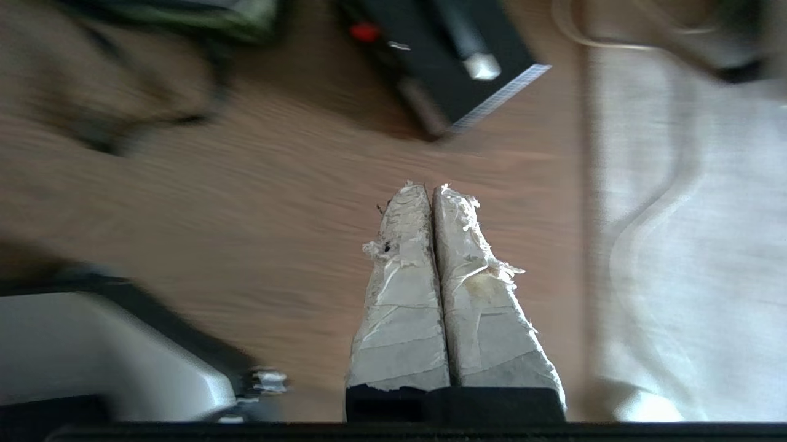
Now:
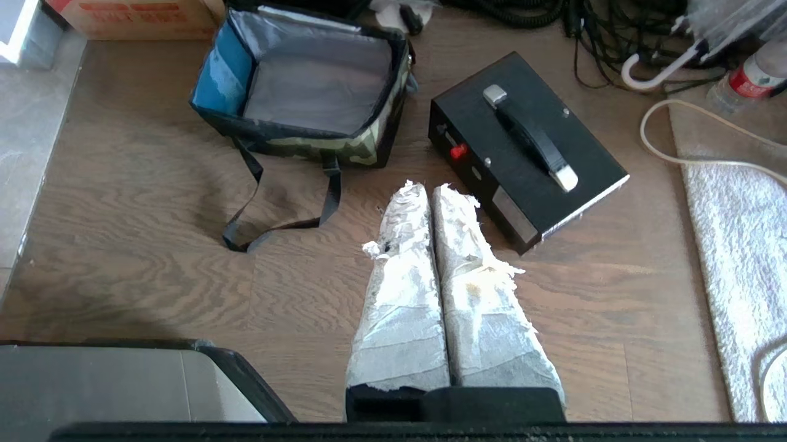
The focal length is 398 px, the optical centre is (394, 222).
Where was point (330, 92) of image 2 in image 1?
out of view
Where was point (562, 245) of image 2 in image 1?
[472, 134]
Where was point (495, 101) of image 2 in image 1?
out of view
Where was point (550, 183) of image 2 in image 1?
[461, 71]
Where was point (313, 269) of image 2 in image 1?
[206, 170]
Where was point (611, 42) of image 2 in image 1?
out of view
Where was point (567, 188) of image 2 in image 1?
[477, 75]
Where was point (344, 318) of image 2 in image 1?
[250, 221]
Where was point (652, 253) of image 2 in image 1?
[551, 140]
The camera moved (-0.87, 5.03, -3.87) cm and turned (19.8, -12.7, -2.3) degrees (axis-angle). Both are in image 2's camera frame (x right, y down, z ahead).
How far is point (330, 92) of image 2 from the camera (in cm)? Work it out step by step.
In image 1: out of view, so can't triangulate
Depth by eye: about 78.4 cm
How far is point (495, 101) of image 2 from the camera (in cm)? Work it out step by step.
In image 1: out of view, so can't triangulate
Depth by eye: about 60.6 cm
